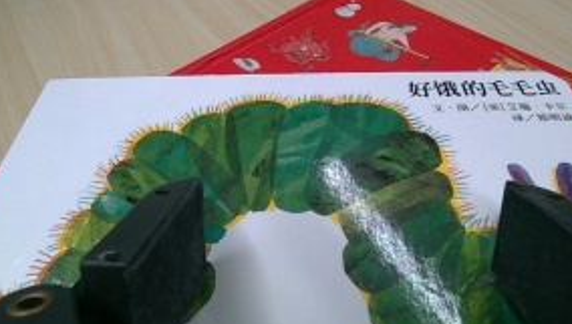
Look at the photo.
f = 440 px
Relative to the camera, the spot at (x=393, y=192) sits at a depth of 12 centimeters.
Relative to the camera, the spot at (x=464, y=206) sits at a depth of 11 centimeters.
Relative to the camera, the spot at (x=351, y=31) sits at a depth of 19 centimeters.
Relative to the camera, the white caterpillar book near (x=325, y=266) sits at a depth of 10 centimeters.
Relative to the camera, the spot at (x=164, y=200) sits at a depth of 8 centimeters.
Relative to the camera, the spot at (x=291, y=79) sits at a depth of 15 centimeters.
